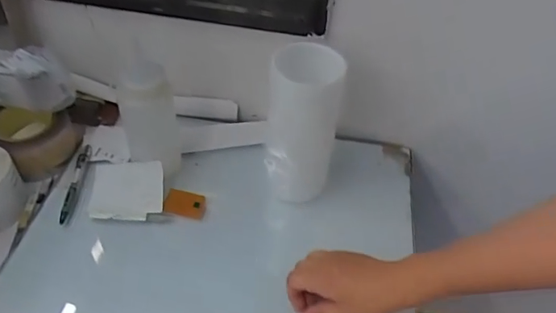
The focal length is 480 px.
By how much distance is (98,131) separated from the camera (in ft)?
2.44

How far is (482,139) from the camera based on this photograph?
61.1cm

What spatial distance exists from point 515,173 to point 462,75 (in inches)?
7.29

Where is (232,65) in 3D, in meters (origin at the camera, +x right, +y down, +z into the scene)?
(-0.070, -0.139, 0.731)

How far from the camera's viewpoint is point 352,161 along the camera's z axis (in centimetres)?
73.4

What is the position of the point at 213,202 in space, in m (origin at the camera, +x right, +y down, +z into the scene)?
(-0.089, 0.063, 0.660)

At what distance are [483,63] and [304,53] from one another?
0.20 metres

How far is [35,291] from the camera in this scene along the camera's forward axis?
61.7 cm

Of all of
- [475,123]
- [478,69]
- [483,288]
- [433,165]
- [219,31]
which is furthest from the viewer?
[433,165]

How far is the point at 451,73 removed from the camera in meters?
0.56

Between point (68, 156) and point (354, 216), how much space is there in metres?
0.45

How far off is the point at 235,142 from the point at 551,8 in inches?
18.10

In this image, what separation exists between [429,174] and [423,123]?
97mm

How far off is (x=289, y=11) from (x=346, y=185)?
0.26 m

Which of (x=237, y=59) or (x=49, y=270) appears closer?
(x=49, y=270)

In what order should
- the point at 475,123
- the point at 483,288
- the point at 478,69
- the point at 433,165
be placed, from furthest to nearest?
1. the point at 433,165
2. the point at 475,123
3. the point at 478,69
4. the point at 483,288

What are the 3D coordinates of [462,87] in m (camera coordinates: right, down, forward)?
(0.217, -0.081, 0.562)

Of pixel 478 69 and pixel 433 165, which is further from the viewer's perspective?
pixel 433 165

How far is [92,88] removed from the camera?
2.588 ft

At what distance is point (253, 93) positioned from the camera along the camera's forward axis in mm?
767

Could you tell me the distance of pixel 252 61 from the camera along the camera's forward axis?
28.47 inches

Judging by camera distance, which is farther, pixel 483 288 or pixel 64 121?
pixel 64 121

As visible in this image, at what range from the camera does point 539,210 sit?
16.21 inches
